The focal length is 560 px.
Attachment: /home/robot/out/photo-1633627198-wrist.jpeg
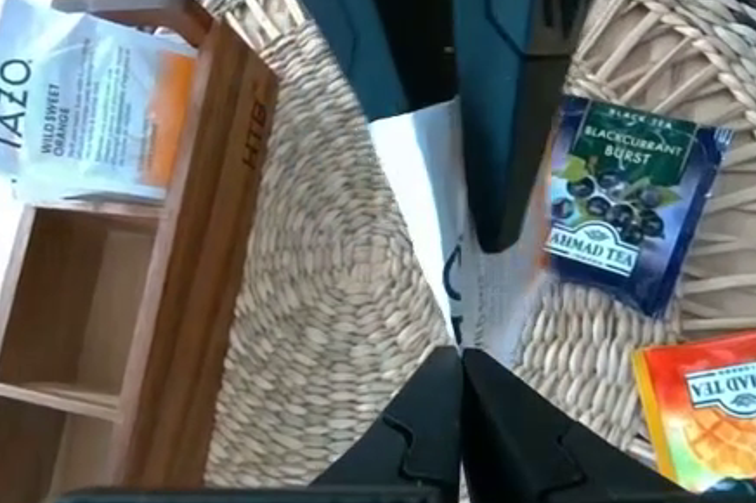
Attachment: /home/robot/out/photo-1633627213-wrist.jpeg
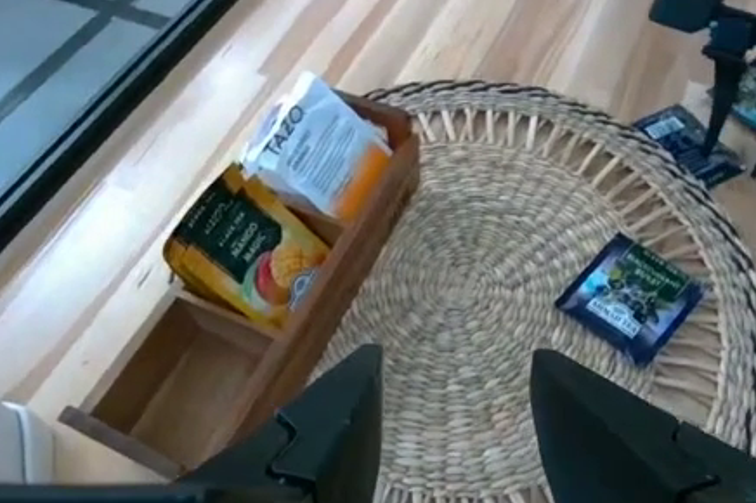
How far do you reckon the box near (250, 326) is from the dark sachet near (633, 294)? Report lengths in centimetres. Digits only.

22.2

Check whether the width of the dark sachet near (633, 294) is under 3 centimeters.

No.

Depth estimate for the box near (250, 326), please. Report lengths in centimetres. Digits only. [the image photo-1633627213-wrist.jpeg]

29.2

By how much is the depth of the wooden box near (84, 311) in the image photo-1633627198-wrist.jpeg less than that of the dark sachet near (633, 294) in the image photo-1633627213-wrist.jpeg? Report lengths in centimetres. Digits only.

8.2

